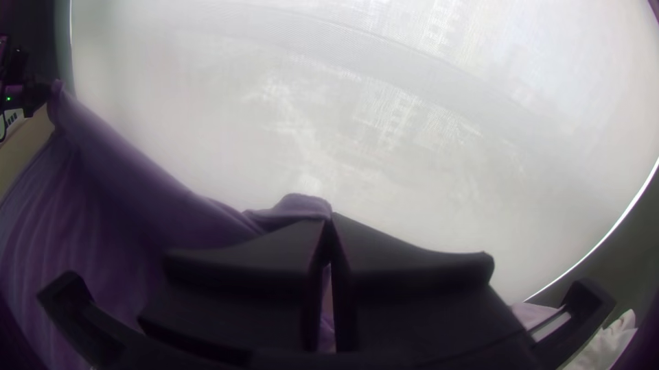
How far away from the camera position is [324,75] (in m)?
0.345

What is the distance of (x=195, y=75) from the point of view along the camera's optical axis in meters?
0.366

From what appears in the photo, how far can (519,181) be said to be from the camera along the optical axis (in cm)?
32.4

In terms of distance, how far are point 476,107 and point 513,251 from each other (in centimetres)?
32.1

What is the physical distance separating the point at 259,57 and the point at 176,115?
0.619ft

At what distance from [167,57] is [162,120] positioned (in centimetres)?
14.3

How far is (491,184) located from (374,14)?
1.139 ft

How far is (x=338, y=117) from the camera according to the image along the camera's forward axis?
1.159 ft

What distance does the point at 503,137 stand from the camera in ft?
1.051

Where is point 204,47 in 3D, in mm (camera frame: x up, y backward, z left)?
(205, -361, 236)

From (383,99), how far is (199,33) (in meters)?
0.364

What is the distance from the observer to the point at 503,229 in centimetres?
35.1

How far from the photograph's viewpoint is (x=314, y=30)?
1.101ft

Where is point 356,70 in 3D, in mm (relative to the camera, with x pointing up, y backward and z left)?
(131, -339, -40)

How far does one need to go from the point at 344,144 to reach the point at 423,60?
18.3cm

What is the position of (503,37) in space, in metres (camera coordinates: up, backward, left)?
(0.206, -0.283, -0.297)

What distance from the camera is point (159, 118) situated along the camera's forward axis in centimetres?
35.2

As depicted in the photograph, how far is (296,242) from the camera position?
6.1 cm
